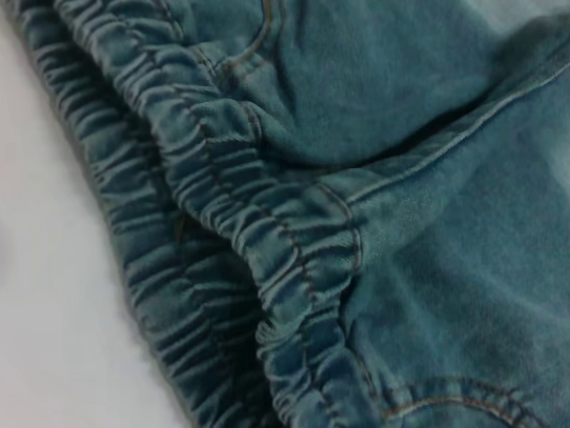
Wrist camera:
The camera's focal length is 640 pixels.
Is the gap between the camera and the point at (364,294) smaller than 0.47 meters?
Yes
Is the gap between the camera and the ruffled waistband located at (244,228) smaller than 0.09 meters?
No
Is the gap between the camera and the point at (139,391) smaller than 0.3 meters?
Yes
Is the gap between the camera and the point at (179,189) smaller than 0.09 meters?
No
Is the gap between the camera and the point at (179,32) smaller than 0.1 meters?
No
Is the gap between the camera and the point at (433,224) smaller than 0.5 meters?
Yes
